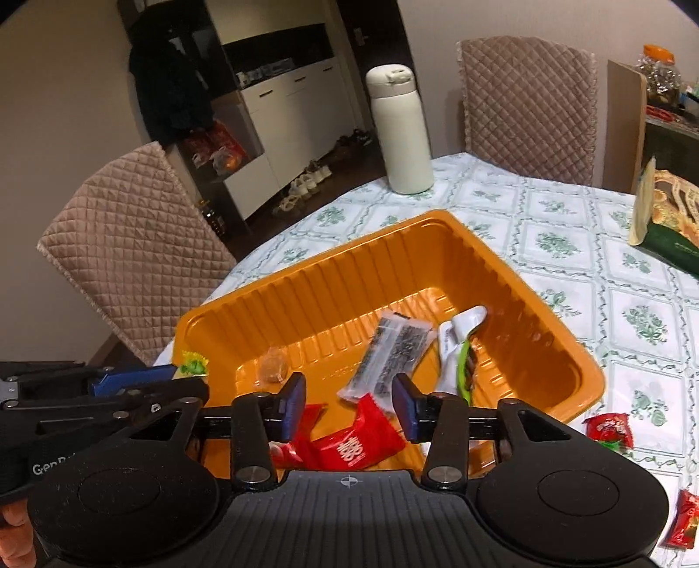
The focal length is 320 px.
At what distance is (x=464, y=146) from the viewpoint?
3.809 ft

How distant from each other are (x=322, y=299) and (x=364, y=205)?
215mm

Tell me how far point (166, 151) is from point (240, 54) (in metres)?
0.83

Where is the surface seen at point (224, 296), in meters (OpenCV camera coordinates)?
(-0.113, -0.005, 0.282)

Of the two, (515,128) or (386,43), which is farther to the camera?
(386,43)

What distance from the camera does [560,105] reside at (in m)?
0.67

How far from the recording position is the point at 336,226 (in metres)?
0.43

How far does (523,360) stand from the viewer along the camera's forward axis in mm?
201

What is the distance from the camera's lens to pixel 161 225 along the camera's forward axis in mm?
762

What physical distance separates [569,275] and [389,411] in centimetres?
22.2

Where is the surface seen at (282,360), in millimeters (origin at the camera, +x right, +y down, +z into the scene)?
(-59, 52, 288)

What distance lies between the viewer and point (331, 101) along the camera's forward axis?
2.42 meters

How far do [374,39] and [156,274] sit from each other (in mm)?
2739

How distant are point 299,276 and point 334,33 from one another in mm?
3034

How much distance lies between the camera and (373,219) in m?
0.42

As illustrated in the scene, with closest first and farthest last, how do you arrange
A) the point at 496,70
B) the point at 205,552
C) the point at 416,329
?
the point at 205,552, the point at 416,329, the point at 496,70

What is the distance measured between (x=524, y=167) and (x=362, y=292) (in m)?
0.89

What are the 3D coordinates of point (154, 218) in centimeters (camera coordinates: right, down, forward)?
(-51.8, -22.3, 74.2)

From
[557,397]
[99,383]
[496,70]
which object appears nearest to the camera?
[99,383]

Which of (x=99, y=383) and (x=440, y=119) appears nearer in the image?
(x=99, y=383)

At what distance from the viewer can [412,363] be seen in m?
0.24

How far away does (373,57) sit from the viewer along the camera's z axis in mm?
2329

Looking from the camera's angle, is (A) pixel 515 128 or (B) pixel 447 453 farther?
(A) pixel 515 128
